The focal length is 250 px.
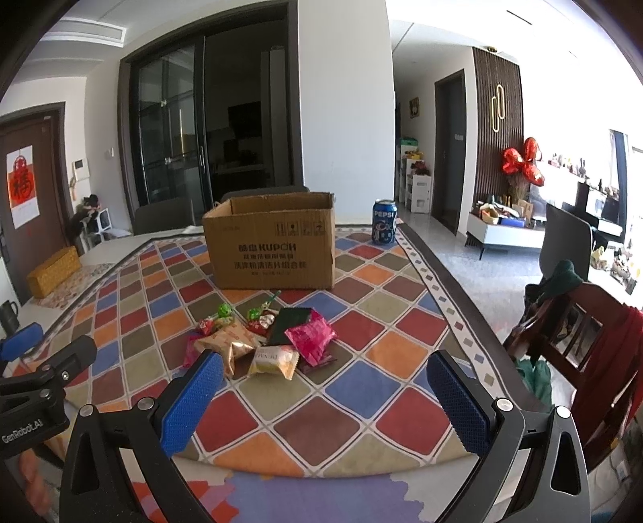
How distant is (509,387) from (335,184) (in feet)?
4.906

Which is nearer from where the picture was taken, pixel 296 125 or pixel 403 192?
pixel 296 125

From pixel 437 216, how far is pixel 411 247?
3191 mm

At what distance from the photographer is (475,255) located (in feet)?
7.278

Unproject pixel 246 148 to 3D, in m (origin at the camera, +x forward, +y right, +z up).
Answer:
(3.188, -1.156, 1.896)

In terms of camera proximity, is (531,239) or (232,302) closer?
(232,302)

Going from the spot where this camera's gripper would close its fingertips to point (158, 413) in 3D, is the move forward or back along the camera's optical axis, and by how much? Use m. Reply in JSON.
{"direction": "back", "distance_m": 0.073}

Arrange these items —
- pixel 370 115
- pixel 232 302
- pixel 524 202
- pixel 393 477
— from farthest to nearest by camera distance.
pixel 524 202 > pixel 370 115 > pixel 232 302 > pixel 393 477

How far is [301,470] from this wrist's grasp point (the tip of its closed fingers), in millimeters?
147

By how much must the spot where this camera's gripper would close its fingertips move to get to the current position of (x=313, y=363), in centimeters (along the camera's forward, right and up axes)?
(15.9, -1.6, -6.8)

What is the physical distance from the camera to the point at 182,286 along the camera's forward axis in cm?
47.6

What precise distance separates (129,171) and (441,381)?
7.720 ft

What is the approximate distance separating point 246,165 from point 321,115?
2.381m

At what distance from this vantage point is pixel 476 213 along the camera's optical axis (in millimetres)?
2133

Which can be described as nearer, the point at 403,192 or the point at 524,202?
the point at 524,202

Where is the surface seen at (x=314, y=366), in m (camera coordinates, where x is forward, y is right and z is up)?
(0.290, -0.014, -0.110)

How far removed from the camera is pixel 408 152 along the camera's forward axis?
11.634 ft

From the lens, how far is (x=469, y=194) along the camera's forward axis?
2260 millimetres

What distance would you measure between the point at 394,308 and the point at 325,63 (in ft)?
5.077

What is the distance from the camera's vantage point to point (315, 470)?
0.571ft

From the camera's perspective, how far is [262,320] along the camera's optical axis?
35.2 cm

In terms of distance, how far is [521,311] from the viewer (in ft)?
4.583

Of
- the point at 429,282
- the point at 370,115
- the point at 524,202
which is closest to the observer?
the point at 429,282

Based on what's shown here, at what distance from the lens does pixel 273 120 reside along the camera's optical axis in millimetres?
1469

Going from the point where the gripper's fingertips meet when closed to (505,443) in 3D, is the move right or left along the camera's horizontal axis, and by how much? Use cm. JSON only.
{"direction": "right", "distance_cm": 4.8}

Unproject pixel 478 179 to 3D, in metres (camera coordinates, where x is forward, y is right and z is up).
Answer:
(2.087, 1.601, 1.017)

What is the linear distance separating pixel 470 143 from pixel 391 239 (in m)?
2.385
